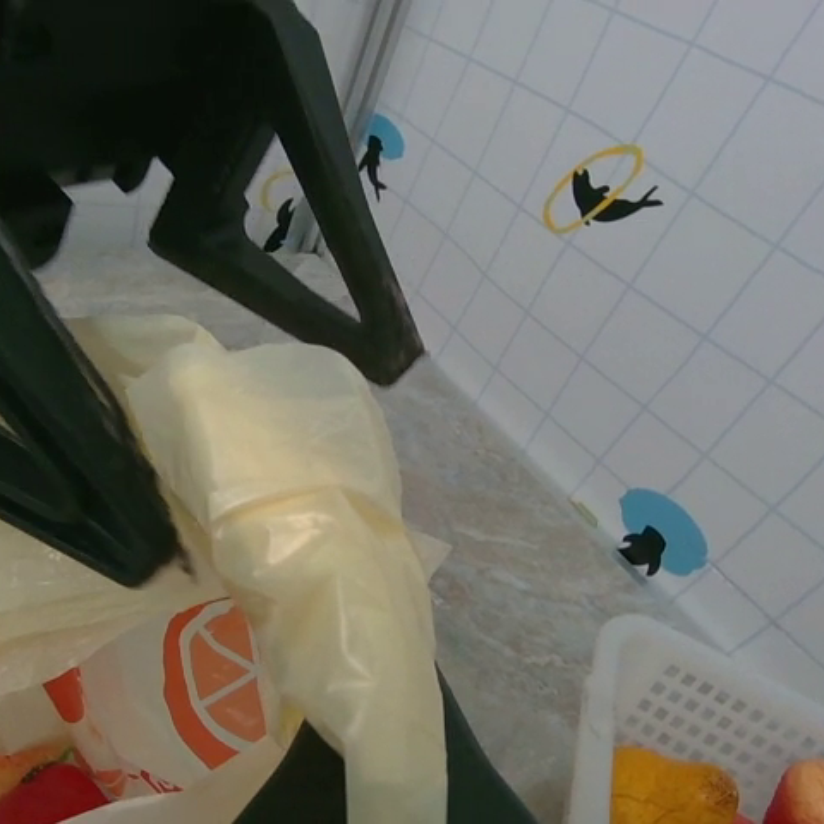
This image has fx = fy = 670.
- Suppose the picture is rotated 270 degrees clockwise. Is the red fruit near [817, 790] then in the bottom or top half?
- top
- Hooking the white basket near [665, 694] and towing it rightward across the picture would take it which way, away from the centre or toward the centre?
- away from the centre
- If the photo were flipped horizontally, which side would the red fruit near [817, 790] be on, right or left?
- left
